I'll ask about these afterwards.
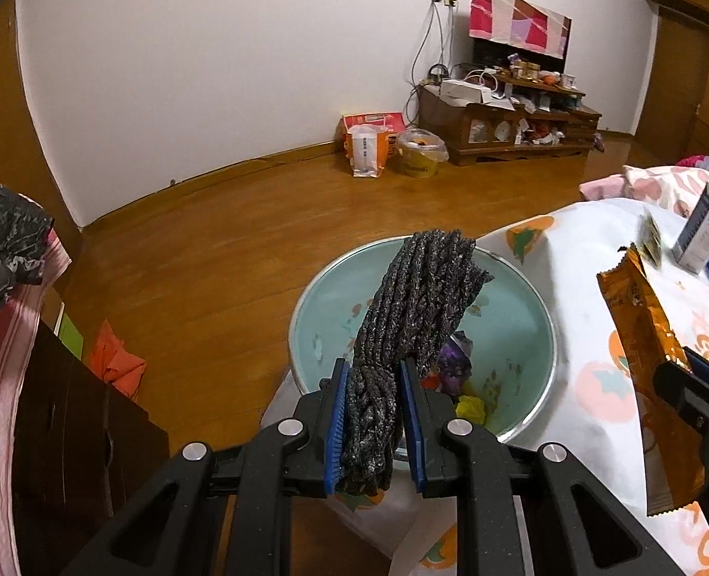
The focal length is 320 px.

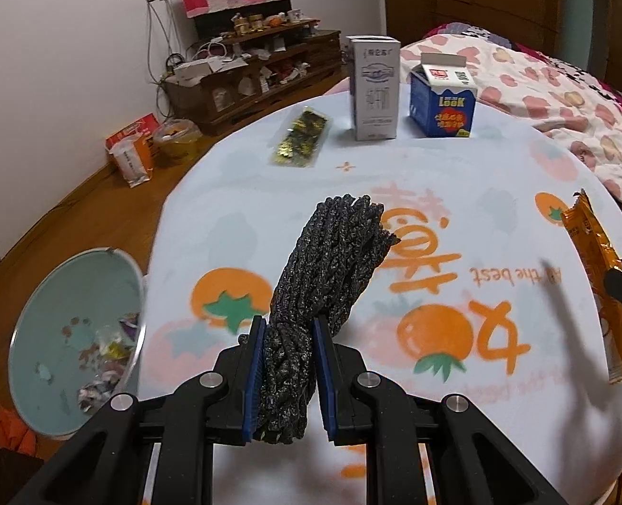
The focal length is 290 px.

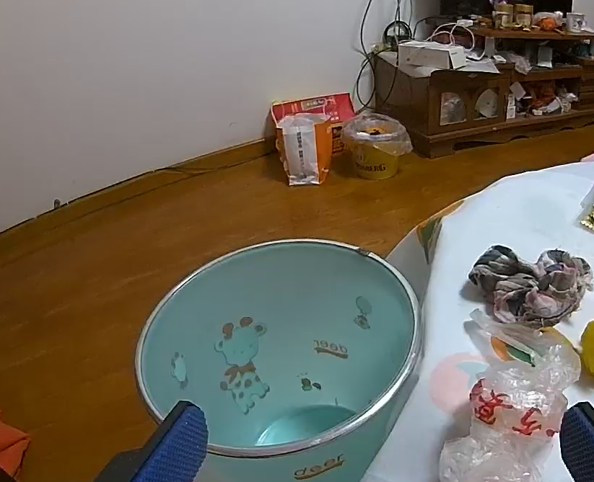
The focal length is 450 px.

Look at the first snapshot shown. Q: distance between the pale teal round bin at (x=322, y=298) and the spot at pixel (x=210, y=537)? 25.2 cm
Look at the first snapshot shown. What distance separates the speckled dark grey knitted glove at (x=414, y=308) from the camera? 13.0 cm
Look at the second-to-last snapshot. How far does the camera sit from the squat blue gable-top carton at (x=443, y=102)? 31.3 cm
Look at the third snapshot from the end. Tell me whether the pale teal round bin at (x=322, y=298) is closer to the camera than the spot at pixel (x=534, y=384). no
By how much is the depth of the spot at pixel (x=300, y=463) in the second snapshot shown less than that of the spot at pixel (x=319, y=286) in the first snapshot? 15.6 cm
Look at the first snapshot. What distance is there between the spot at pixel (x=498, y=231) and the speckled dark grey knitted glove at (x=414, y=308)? 37.5 cm
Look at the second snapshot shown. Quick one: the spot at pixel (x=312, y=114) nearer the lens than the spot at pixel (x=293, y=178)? no
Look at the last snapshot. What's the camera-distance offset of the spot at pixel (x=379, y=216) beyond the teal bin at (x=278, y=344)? 108.3 cm
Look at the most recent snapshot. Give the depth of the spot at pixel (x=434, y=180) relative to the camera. 172.1 cm
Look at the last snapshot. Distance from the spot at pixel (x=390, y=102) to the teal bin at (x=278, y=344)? 179.4 cm
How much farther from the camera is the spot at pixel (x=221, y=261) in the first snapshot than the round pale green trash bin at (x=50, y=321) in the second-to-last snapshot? 99.6 cm
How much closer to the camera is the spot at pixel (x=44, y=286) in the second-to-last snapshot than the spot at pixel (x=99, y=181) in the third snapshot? 170.2 cm
